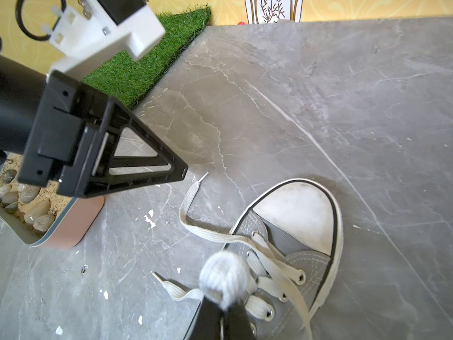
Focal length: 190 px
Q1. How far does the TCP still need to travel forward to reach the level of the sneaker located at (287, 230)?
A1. Approx. 5.8 centimeters.

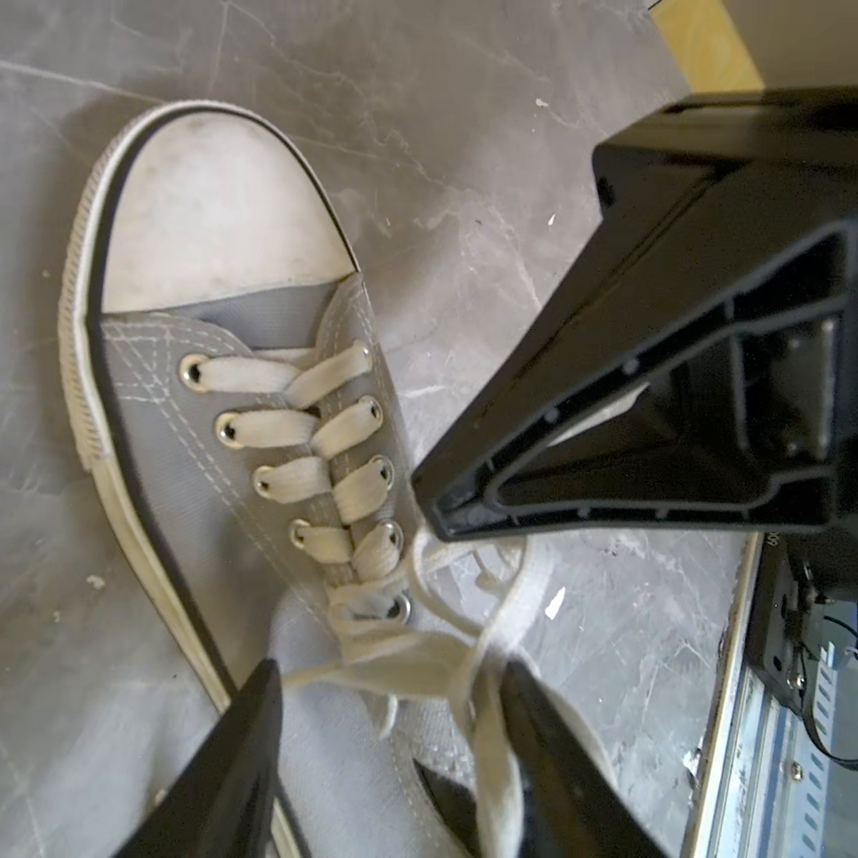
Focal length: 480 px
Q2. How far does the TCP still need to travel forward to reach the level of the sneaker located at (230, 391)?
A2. Approx. 4.7 centimeters.

